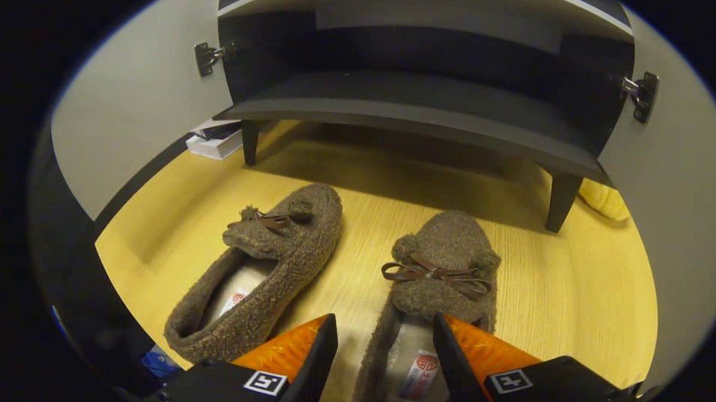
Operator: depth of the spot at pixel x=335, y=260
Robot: 239 mm
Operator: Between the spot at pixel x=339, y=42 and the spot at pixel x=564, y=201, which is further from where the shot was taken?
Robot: The spot at pixel x=339, y=42
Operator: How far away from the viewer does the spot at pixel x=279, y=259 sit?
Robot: 180 mm
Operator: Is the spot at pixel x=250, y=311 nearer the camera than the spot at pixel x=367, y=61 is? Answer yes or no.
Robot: Yes
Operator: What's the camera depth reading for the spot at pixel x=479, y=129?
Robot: 183 mm
